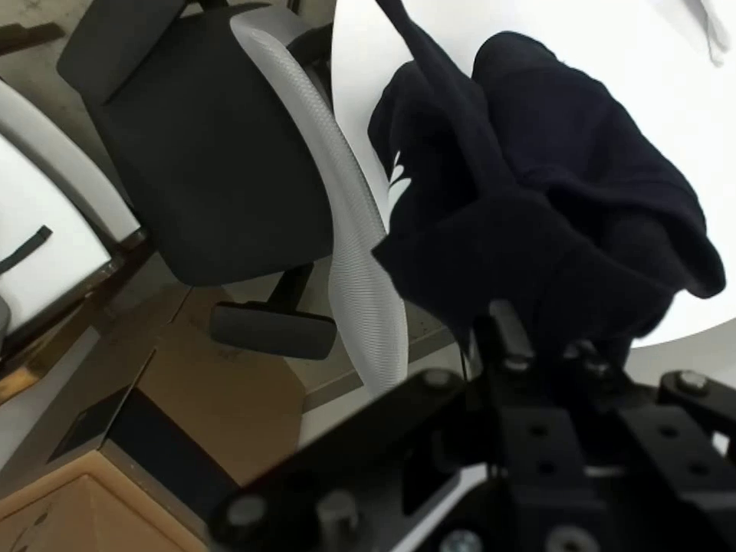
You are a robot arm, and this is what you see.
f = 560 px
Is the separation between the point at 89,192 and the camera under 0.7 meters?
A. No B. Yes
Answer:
A. No
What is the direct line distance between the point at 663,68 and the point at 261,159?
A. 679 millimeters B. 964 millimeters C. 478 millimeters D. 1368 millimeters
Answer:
A. 679 millimeters
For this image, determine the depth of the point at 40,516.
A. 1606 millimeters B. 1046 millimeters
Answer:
B. 1046 millimeters
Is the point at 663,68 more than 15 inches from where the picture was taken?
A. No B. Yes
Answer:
B. Yes
